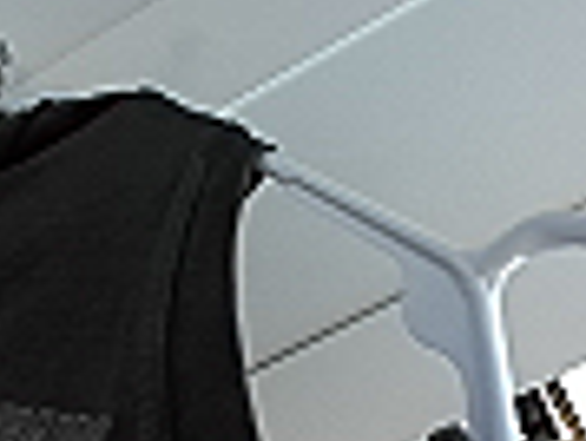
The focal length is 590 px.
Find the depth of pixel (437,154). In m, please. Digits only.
0.401

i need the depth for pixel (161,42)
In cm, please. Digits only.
44.7

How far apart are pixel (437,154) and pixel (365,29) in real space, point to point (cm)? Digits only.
10.3

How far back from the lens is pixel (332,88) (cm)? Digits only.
41.8

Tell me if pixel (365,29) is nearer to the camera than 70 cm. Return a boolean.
True

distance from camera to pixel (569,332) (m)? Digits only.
0.379

